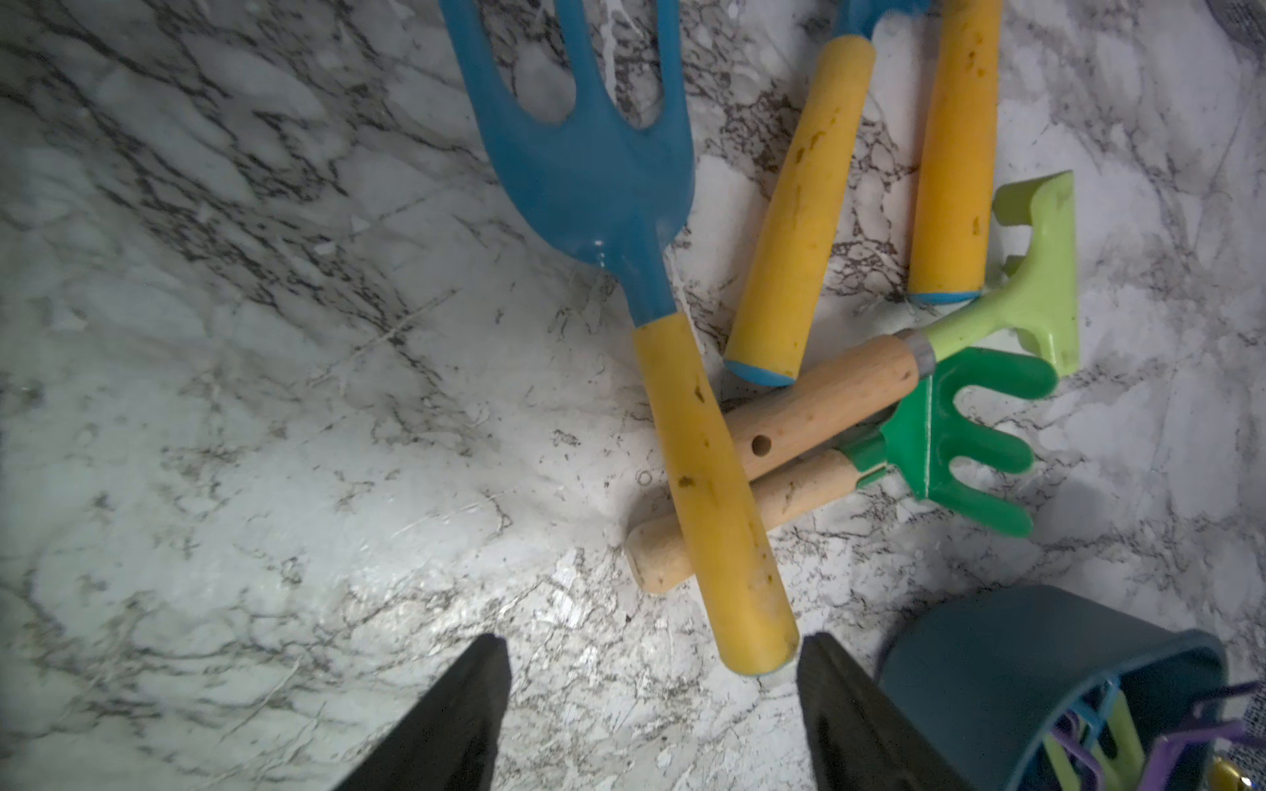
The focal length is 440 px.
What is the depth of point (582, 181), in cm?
11.5
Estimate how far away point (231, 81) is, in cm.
10.2
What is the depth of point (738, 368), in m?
0.15
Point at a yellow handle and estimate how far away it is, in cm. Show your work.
Location: (727, 542)
Opposite edges: (658, 319), (768, 672)
Apparent size = sqrt((768 - 658)^2 + (672 - 319)^2) = 370 px
Real size ≈ 9.7 cm
Distance from the camera = focal length * real size / apparent size = 440 * 9.7 / 370 = 11.5 cm
